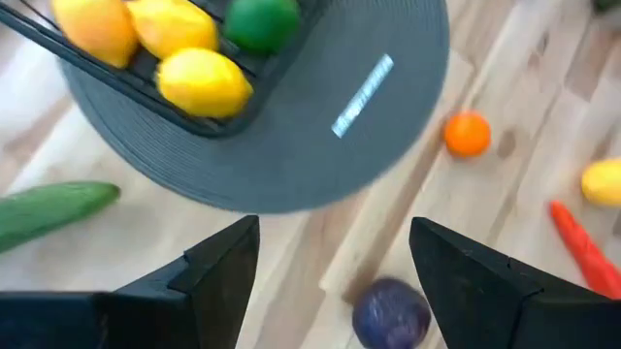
Query: After rotating this photo by 180 degrees, is the plum seen at <391, 319> to the left or right of the cucumber seen at <42, 208>?
Result: Left.
Query: Suppose you trimmed away the right half of the picture. Would most of the cucumber seen at <42, 208> remain?
Result: Yes.
Query: Scanning the image like a line of Arabic text, which would you come to first, the plum seen at <391, 319> or the yellow lemon seen at <204, 83>?
Result: The plum.
Query: Starting from the middle of the photo, should the arm slide right or left to avoid the yellow lemon seen at <204, 83>?
Result: Right.
